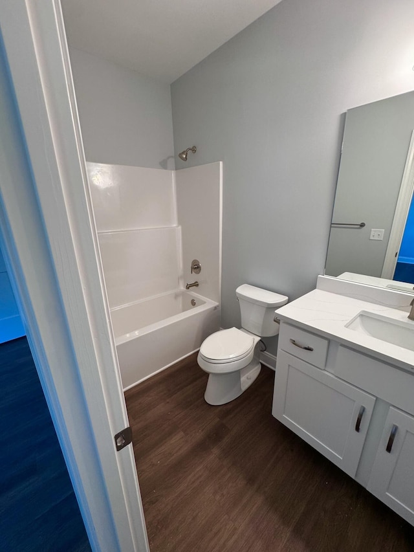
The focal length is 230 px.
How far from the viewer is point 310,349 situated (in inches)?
45.4

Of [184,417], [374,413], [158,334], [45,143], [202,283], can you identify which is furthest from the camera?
[202,283]

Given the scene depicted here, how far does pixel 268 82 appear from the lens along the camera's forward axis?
160 centimetres

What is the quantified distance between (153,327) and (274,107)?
1874 mm

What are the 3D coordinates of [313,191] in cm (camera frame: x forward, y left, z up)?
(154, -71, 56)

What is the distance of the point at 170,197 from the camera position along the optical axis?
257 cm

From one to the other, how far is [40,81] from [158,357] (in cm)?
196

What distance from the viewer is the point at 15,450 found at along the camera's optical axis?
54.5 inches

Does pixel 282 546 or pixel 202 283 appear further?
pixel 202 283

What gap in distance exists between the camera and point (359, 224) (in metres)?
1.40

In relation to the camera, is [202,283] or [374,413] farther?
[202,283]

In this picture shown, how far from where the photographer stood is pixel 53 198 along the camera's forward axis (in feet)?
1.11

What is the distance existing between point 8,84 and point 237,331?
178 cm

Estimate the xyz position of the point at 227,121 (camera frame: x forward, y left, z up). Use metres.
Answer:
(1.89, -0.17, 1.27)

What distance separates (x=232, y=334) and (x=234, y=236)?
2.85 feet

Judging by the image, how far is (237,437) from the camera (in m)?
1.47

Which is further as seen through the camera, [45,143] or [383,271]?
[383,271]

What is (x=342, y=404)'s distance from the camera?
1079mm

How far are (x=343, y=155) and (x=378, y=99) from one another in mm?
280

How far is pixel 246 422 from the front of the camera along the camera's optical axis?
1.56m

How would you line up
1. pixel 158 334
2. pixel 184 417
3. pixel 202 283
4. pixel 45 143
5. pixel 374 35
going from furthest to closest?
1. pixel 202 283
2. pixel 158 334
3. pixel 184 417
4. pixel 374 35
5. pixel 45 143

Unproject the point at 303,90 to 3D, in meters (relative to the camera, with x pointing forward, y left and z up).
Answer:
(1.46, -0.61, 1.17)

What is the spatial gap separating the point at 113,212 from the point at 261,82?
1.59 metres
